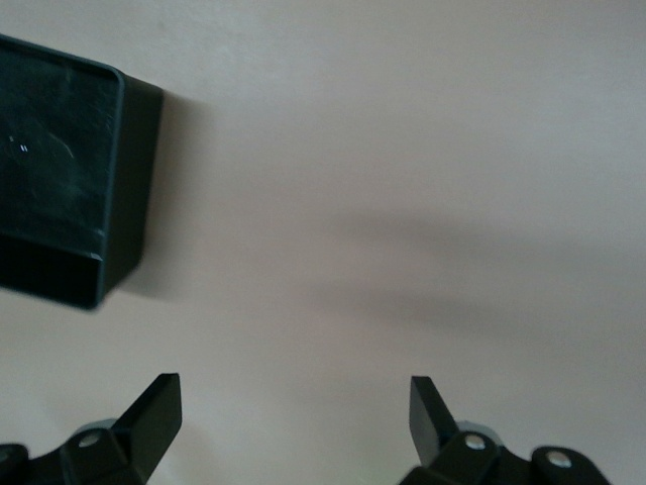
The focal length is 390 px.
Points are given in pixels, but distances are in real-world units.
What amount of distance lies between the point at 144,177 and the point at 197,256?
4.31 inches

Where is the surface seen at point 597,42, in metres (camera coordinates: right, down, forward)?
(0.274, -0.203, 0.390)

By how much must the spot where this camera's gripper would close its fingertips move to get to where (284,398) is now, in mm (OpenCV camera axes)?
(-45, 149, 364)

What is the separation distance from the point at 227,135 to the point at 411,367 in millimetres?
362

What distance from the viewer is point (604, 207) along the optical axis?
434 mm

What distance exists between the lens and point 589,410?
50.5 centimetres

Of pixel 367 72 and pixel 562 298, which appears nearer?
pixel 367 72

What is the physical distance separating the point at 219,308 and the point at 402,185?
272 mm

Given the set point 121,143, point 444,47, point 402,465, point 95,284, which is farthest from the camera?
point 402,465

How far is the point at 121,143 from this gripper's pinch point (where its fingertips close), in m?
0.298

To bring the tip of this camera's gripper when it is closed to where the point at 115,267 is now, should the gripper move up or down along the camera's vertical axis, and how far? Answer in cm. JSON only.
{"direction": "up", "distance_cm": 3.6}

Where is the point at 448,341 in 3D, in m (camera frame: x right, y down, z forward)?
(0.155, 0.122, 0.489)

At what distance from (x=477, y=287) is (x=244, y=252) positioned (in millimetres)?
284

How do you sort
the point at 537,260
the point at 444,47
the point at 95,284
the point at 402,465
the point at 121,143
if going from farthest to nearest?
the point at 402,465 → the point at 537,260 → the point at 95,284 → the point at 444,47 → the point at 121,143

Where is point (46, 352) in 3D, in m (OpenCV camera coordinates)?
(-0.382, 0.148, 0.530)

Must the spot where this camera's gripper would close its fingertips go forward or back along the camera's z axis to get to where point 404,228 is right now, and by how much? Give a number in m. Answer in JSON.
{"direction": "forward", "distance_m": 0.291}

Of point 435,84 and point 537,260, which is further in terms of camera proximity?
point 537,260

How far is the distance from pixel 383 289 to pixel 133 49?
0.388 m

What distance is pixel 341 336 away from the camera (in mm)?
497

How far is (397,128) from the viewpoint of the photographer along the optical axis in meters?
0.424

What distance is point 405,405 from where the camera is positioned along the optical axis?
519mm

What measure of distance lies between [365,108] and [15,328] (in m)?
0.541

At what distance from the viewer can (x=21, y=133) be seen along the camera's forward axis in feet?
1.460

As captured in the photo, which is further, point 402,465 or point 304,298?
point 402,465

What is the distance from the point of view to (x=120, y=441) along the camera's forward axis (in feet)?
0.371

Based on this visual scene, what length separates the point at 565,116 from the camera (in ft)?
1.348

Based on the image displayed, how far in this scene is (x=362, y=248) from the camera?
46.4 centimetres
